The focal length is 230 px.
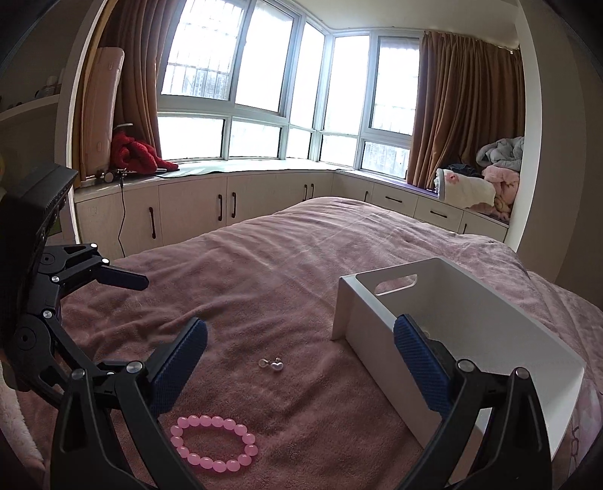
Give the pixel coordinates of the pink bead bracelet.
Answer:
(214, 443)

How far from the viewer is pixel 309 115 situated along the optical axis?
2291mm

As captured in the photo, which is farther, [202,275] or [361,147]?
[361,147]

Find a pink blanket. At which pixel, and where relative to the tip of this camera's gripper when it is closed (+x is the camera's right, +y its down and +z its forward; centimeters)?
(264, 287), offset (-5.9, 2.0, 22.7)

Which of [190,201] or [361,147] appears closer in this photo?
[190,201]

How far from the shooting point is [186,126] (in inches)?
51.60

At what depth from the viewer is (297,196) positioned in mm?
1530

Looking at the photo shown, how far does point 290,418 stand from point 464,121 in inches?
88.61

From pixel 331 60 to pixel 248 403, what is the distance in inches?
118.79

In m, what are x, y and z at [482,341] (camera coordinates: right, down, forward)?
(0.242, 0.121, 0.221)

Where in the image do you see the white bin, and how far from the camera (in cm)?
[471,339], 24.0 cm

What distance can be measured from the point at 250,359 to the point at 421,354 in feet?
0.70

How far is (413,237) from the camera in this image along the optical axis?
604 millimetres

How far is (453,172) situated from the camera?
4.306ft

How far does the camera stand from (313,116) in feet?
7.68

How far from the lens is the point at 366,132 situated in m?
2.10

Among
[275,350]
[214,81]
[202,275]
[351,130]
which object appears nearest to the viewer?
[275,350]

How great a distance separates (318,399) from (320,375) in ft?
0.10

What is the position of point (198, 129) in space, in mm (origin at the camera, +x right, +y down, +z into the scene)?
(-747, -882, 1406)

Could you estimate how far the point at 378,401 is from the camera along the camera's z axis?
0.20 metres
